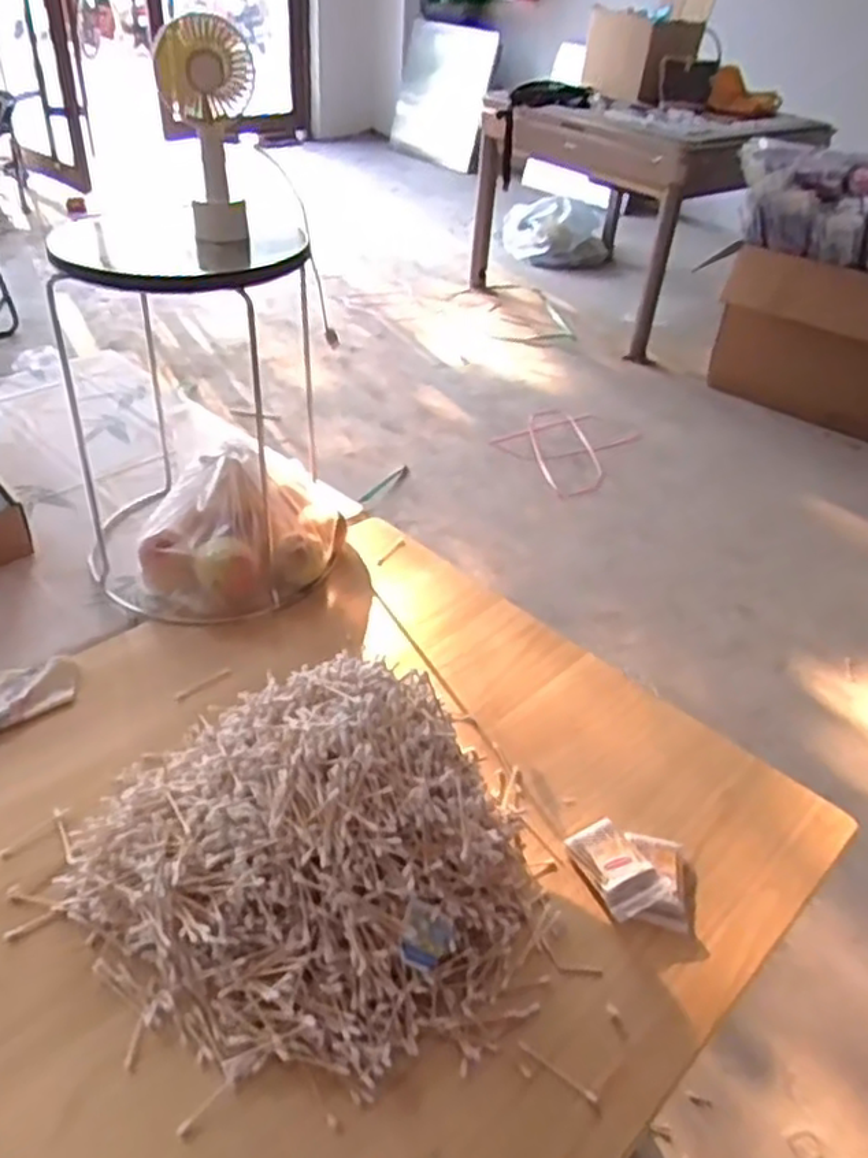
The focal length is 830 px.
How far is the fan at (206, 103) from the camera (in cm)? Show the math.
Opposite edges: (204, 12), (204, 260)
True size ≈ 28.4 cm
Apparent size = 260 - 12 = 248 px
Distance = focal length · true size / apparent size = 830 · 28.4 / 248 = 95.0 cm
